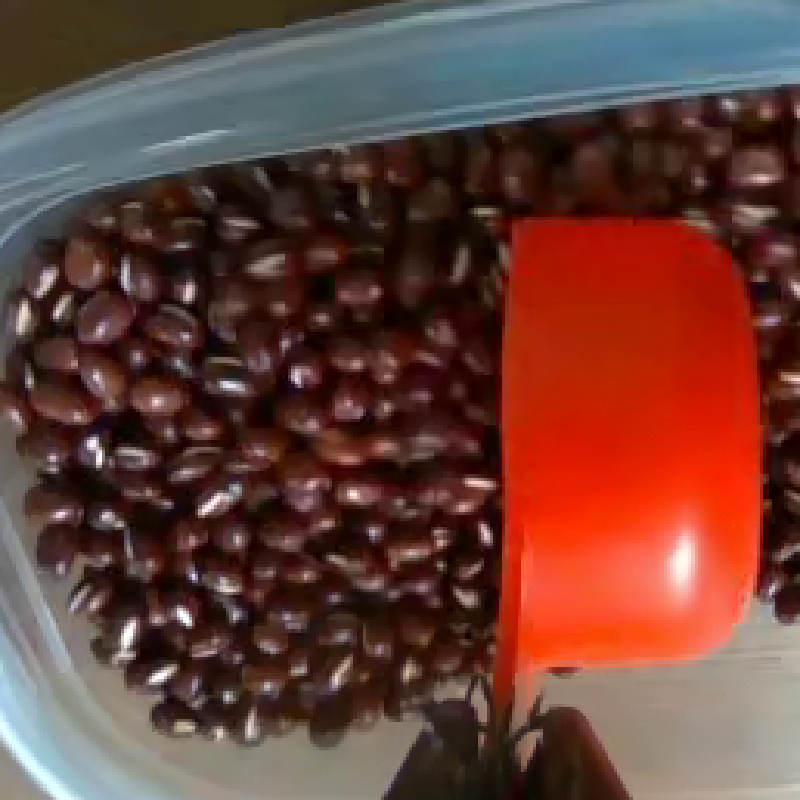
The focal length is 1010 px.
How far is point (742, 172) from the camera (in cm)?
12.6
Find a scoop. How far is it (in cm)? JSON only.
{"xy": [634, 389], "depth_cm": 11.8}
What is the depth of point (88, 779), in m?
0.15
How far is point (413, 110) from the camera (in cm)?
10.7
